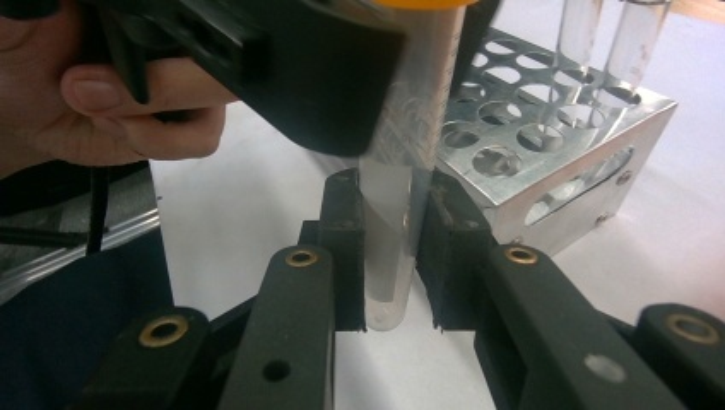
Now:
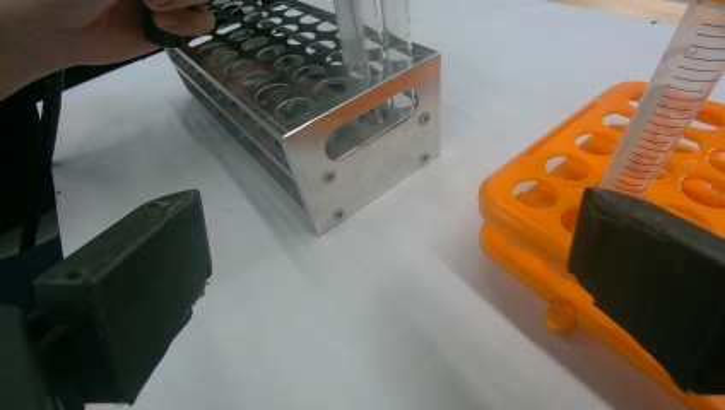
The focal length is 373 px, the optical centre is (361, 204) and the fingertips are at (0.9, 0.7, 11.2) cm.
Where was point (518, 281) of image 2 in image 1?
out of view
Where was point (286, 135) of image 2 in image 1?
[498, 203]
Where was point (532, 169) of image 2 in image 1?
out of view
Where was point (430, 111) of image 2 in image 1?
[633, 170]
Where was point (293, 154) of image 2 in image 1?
[497, 222]
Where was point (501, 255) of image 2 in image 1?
out of view
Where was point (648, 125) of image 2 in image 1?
out of view
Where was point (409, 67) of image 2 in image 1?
[638, 122]
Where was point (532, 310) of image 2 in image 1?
out of view
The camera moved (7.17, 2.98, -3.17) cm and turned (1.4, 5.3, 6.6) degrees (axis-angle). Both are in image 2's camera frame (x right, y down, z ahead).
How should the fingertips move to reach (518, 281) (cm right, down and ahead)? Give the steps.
Match in image 1: out of view, so can't triangulate
Estimated depth ≈ 16.9 cm
Right of the camera = (x − centre x) × depth ÷ focal length = (518 − 361) × 16.9 ÷ 373 = 7.1 cm
Down from the camera = (y − centre y) × depth ÷ focal length = (281 − 204) × 16.9 ÷ 373 = 3.5 cm
From the fingertips = (right, down, depth) − fingertips = (7.1, 3.5, 16.9) − (0.9, 0.7, 11.2) = (6.2, 2.8, 5.7) cm
If I closed now, would that point be between the fingertips? no
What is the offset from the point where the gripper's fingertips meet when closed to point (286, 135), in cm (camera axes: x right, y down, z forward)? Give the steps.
Match in image 1: (498, 203)
Lens distortion: small
Corrected for the turn = (498, 203) rotated by (-1.4, -5.3, -6.6) degrees = (460, 199)
Shift in x = 460 − 286 = 174 px
Pixels from centre = 460 − 361 = 99 px
Depth = (focal length × move right − pixels from centre × move ahead) ÷ shift = (373 × 7.17 − 99 × (-3.17)) ÷ 174 = (2674.41 − (-313.83)) ÷ 174 = 2988.24 ÷ 174 = 17.2 cm
Right of the camera = (x − centre x) × depth ÷ focal length = (286 − 361) × 17.2 ÷ 373 = -3.5 cm
Down from the camera = (y − centre y) × depth ÷ focal length = (135 − 204) × 17.2 ÷ 373 = -3.2 cm
From the fingertips = (right, down, depth) − fingertips = (-3.5, -3.2, 17.2) − (0.9, 0.7, 11.2) = (-4.4, -3.9, 6.0) cm
If I closed now, would that point be between the fingertips? no
